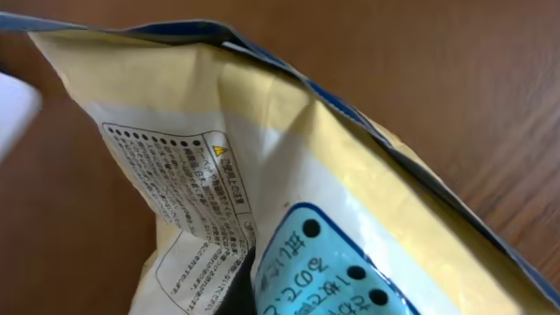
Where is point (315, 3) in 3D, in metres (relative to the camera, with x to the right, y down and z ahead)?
(0.021, -0.091, 0.178)

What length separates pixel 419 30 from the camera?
0.17m

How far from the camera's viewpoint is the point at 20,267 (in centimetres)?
21.7

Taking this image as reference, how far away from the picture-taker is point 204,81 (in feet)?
0.31

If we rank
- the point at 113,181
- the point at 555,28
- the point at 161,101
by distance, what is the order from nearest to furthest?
the point at 161,101 < the point at 555,28 < the point at 113,181

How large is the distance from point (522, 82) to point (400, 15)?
0.07 m

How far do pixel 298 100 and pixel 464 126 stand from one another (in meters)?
0.12

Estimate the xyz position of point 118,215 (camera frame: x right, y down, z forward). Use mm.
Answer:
(-107, 38, 202)

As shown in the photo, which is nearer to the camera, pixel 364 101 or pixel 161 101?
pixel 161 101

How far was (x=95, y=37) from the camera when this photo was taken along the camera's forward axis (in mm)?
101

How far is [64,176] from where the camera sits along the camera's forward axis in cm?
21.2

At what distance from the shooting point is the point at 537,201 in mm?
152

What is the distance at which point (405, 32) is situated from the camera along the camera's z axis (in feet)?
0.55

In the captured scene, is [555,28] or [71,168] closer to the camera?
[555,28]

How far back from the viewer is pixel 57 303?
210 millimetres

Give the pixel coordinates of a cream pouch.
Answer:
[263, 201]

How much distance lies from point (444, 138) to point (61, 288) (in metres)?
0.26
